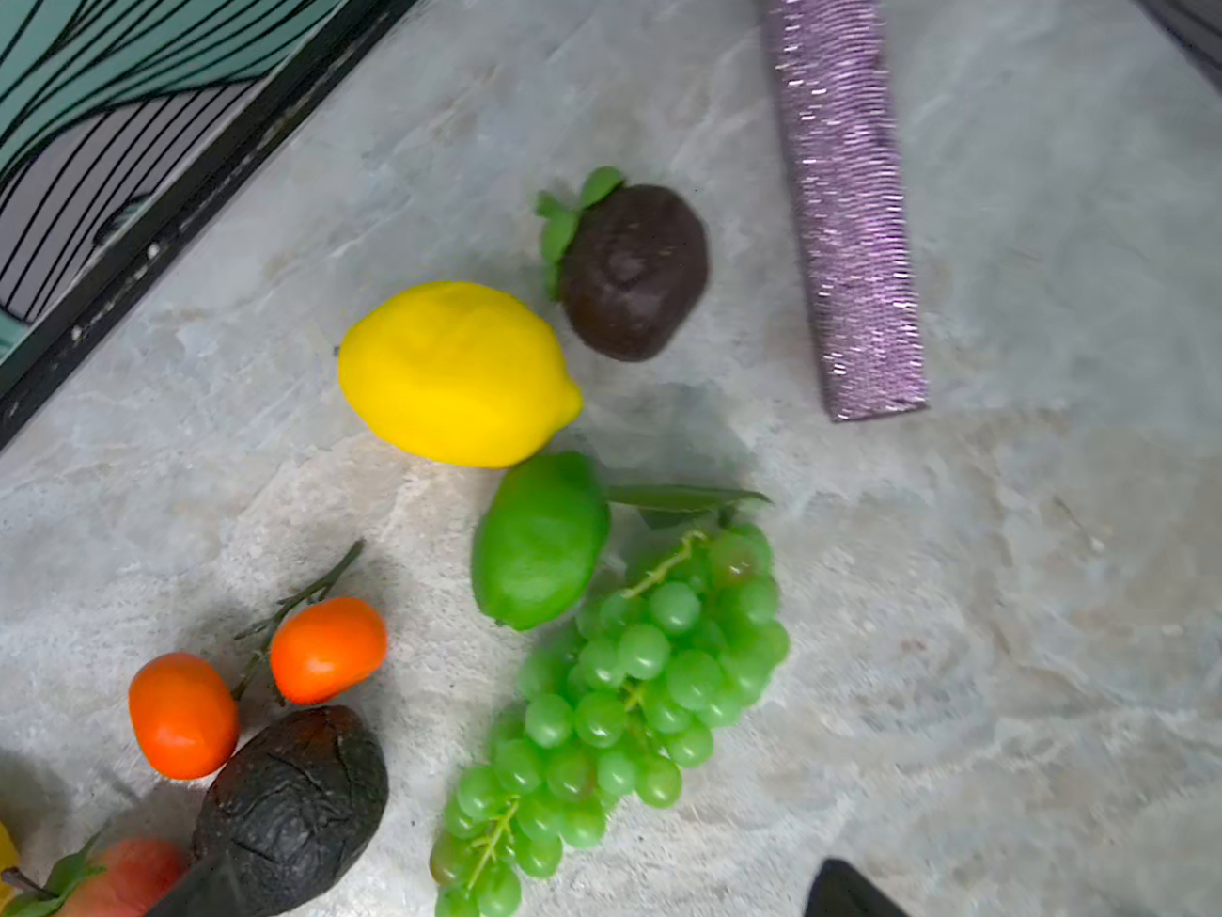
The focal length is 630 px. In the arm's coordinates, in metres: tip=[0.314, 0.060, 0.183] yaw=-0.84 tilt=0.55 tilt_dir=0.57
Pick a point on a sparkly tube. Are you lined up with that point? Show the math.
Sparkly tube: pixel (843, 188)
Spot straight below the gripper: (473, 686)
Offset right in the picture ≈ 0.148 m
Offset up in the picture ≈ 0.190 m
Picture right, in the arm's axes = (cos(yaw), sin(yaw)) = (cos(-0.84), sin(-0.84)) = (0.667, -0.745)
Picture up, in the arm's axes = (-sin(yaw), cos(yaw)) = (0.745, 0.667)
Move = offset right × picture right + offset up × picture up = 0.148 × (0.667, -0.745) + 0.190 × (0.745, 0.667) = (0.240, 0.016) m
Target = tip + move = (0.314, 0.060) + (0.240, 0.016) = (0.554, 0.076) m
Distance to move = √(0.240² + 0.016²) = 0.241 m
Lined up (within 0.02 m)? 0.241 ≥ 0.02, so no
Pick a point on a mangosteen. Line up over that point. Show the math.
Mangosteen: pixel (634, 272)
Spot straight below the gripper: (473, 686)
Offset right in the picture ≈ 0.054 m
Offset up in the picture ≈ 0.145 m
Picture right, in the arm's axes = (cos(yaw), sin(yaw)) = (cos(-0.84), sin(-0.84)) = (0.667, -0.745)
Picture up, in the arm's axes = (-sin(yaw), cos(yaw)) = (0.745, 0.667)
Move = offset right × picture right + offset up × picture up = 0.054 × (0.667, -0.745) + 0.145 × (0.745, 0.667) = (0.144, 0.056) m
Target = tip + move = (0.314, 0.060) + (0.144, 0.056) = (0.458, 0.116) m
Distance to move = √(0.144² + 0.056²) = 0.155 m
Lined up before the move (within 0.02 m)? 0.155 ≥ 0.02, so no
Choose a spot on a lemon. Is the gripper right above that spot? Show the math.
Lemon: pixel (457, 373)
Spot straight below the gripper: (473, 686)
Offset right in the picture ≈ -0.009 m
Offset up in the picture ≈ 0.106 m
Picture right, in the arm's axes = (cos(yaw), sin(yaw)) = (cos(-0.84), sin(-0.84)) = (0.667, -0.745)
Picture up, in the arm's axes = (-sin(yaw), cos(yaw)) = (0.745, 0.667)
Move = offset right × picture right + offset up × picture up = -0.009 × (0.667, -0.745) + 0.106 × (0.745, 0.667) = (0.073, 0.077) m
Target = tip + move = (0.314, 0.060) + (0.073, 0.077) = (0.387, 0.137) m
Distance to move = √(0.073² + 0.077²) = 0.106 m
Lined up (within 0.02 m)? 0.106 ≥ 0.02, so no
